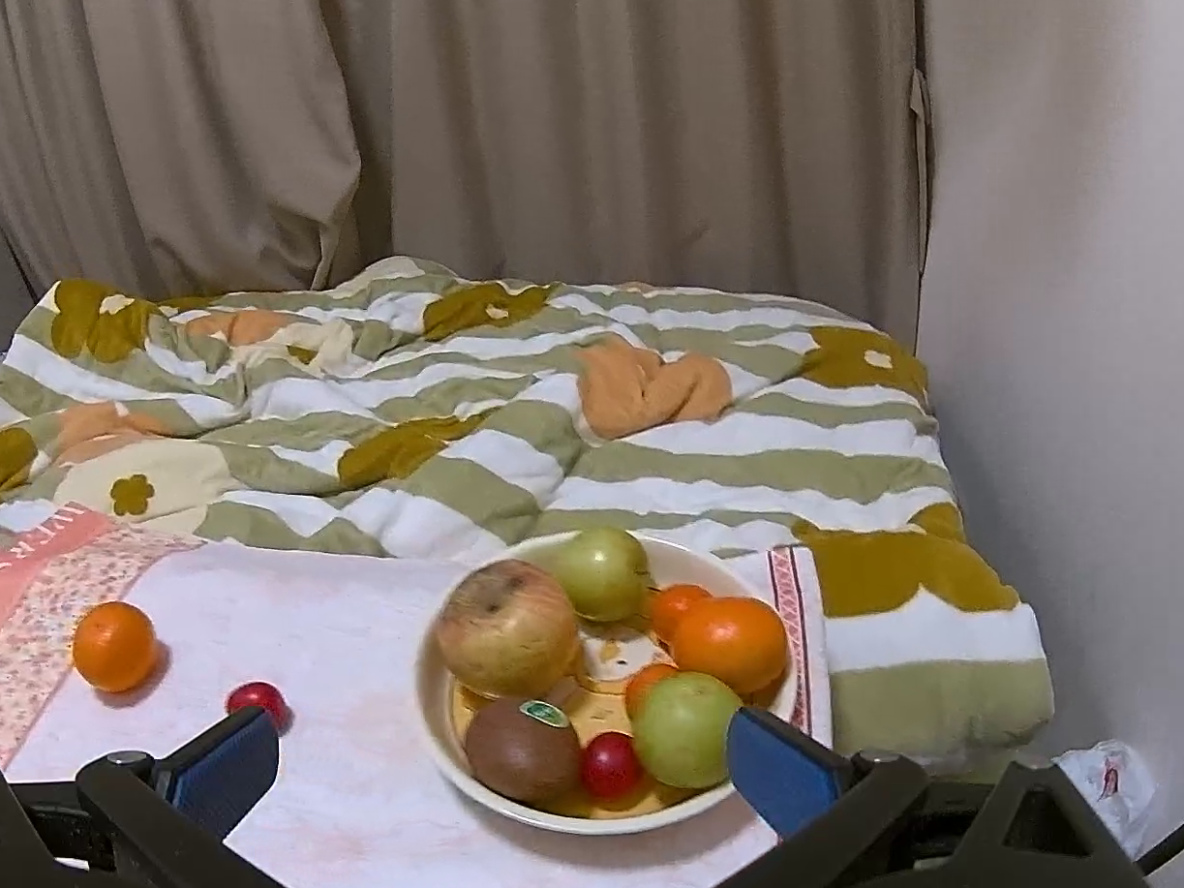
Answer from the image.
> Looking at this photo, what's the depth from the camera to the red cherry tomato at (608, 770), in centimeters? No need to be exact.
32
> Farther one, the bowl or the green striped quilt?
green striped quilt
